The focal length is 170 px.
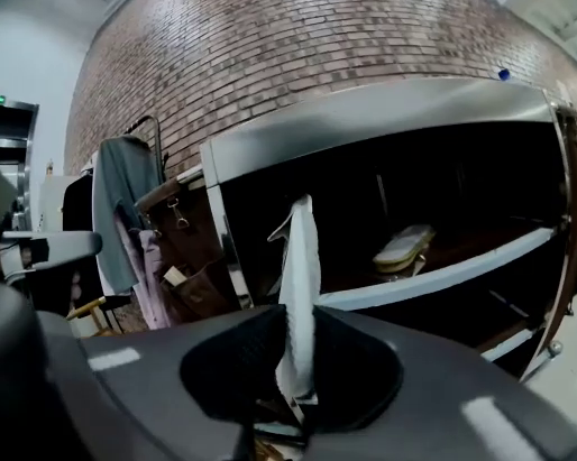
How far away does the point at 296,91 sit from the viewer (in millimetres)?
599

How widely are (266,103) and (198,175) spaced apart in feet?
1.953

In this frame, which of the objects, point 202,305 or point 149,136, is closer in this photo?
point 202,305

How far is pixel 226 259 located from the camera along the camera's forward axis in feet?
0.846

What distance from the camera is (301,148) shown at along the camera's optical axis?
7.82 inches

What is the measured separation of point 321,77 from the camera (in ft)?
1.856

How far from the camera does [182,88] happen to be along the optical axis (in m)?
0.695

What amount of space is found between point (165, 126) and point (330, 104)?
1045 millimetres

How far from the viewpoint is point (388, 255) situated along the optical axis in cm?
30.8

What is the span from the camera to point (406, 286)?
0.768 feet

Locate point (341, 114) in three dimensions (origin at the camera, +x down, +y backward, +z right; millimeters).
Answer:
(-143, -177, 65)

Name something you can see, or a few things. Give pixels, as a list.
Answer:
- slipper [299,275]
- cart shelf [465,270]

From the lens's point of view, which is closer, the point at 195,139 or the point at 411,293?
the point at 411,293

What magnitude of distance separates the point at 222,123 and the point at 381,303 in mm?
892

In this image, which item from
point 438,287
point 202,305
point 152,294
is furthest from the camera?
point 152,294

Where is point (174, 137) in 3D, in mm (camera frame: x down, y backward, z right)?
(-495, -753, -626)

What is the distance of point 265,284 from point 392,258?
24.1cm

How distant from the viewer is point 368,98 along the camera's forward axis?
0.163m
